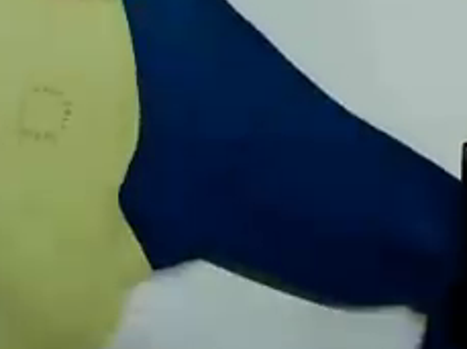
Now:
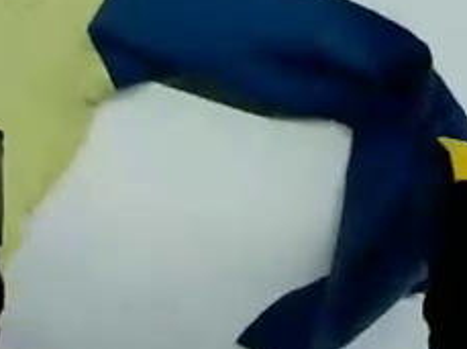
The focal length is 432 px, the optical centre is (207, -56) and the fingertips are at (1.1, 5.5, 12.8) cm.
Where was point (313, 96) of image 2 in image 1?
[380, 282]
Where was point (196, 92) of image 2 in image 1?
[249, 276]
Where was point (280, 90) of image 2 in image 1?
[344, 272]
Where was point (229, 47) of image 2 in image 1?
[287, 211]
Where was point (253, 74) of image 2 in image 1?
[314, 249]
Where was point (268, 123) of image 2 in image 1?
[330, 313]
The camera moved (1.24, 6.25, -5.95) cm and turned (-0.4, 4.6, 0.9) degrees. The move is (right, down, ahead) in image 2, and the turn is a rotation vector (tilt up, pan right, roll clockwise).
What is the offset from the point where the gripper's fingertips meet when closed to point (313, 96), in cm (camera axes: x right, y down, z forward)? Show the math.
In image 1: (380, 282)
Lens distortion: too large to triangulate
Depth by eye ≈ 19.0 cm
Right of the camera ≈ 5.0 cm
Down from the camera ≈ 7.2 cm
Offset = (right, down, depth) − fingertips = (5.0, 7.2, 19.0) − (1.1, 5.5, 12.8) = (3.9, 1.7, 6.2) cm
Between the fingers? no
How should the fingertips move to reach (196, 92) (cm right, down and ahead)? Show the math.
In image 1: (249, 276)
Lens distortion: too large to triangulate
Depth by eye ≈ 20.7 cm
Right of the camera ≈ -0.5 cm
Down from the camera ≈ 7.4 cm
Offset = (right, down, depth) − fingertips = (-0.5, 7.4, 20.7) − (1.1, 5.5, 12.8) = (-1.6, 1.9, 7.9) cm
Between the fingers? no
